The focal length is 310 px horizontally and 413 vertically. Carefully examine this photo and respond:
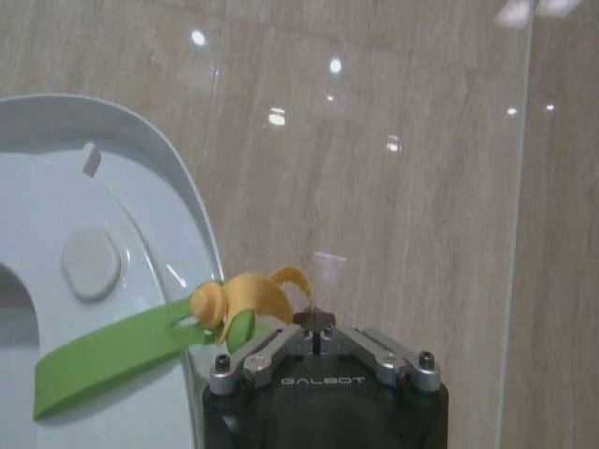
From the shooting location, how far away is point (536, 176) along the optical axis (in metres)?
0.42

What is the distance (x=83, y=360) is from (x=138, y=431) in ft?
0.12

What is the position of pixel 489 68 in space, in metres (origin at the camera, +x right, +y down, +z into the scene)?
(0.284, -0.184, 0.459)

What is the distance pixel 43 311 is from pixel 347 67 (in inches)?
16.65

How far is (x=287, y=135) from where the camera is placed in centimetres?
45.6

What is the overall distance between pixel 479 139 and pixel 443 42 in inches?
4.91

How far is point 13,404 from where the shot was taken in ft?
0.61

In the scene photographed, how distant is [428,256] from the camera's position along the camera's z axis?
17.51 inches

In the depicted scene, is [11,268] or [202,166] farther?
[202,166]

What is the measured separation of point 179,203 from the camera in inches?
8.30

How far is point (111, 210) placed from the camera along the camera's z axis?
0.18 m

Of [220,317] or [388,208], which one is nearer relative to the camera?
[220,317]

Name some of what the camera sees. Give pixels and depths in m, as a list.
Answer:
- strap (122, 345): 0.149 m

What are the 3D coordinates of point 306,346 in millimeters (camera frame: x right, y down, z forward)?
(2, 45, 157)

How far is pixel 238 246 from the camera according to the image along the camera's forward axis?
1.490 ft

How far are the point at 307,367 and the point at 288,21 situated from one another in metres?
0.43

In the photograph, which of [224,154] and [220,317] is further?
[224,154]

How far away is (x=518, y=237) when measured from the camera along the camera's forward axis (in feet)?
1.44
